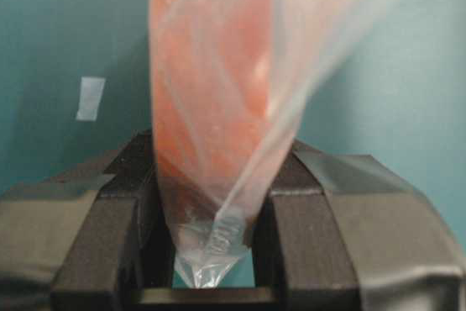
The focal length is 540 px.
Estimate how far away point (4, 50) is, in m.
0.161
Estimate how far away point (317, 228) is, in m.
0.078
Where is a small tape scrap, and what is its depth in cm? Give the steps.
Position in the image: (90, 97)
Endpoints: (87, 120), (93, 77)
Span in pixels = √((93 − 87)² + (120 − 77)²) = 43 px
Physical span ≈ 1.3 cm
Distance = focal length × physical span / span in pixels = 540 × 1.3 / 43 = 16.3 cm
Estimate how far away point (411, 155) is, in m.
0.162
